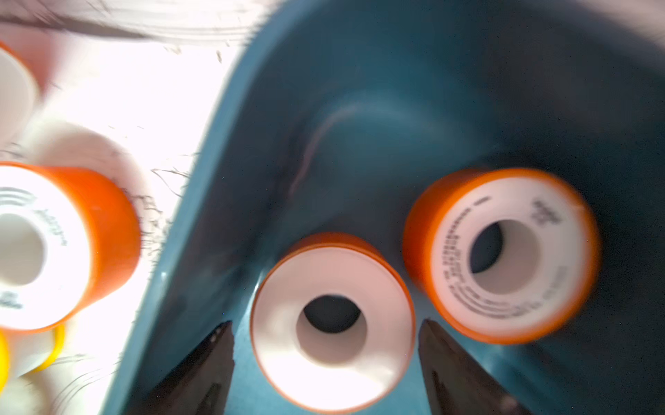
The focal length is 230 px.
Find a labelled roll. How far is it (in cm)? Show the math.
Position in the image: (506, 304)
Endpoints: (501, 169), (501, 343)
Apparent size = 343 - 169 = 174 px
True size: about 6.9 cm
Depth = focal length * true size / apparent size = 230 * 6.9 / 174 = 9.1 cm
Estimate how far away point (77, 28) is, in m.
0.117
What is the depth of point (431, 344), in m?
0.086
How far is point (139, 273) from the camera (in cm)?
13.1
